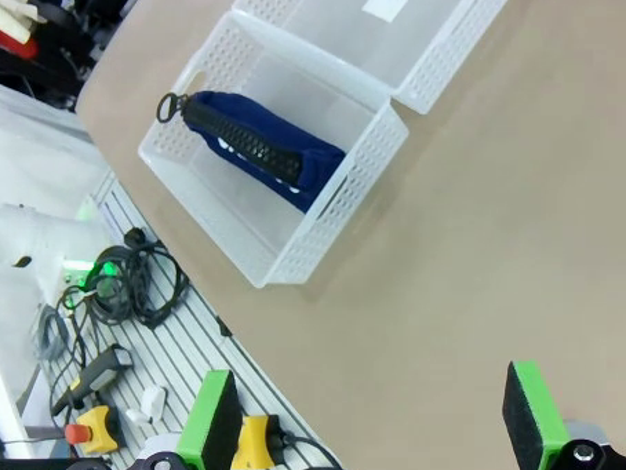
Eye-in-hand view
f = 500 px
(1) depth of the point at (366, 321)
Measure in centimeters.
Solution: roughly 47.5 cm
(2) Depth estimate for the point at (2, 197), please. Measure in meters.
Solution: roughly 1.825 m
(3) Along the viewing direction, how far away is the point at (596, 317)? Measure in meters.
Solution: roughly 0.357 m
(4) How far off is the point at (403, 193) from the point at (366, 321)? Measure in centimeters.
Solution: roughly 12.9 cm
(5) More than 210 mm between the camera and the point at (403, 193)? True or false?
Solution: true
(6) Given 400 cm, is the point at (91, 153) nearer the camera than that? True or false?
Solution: true
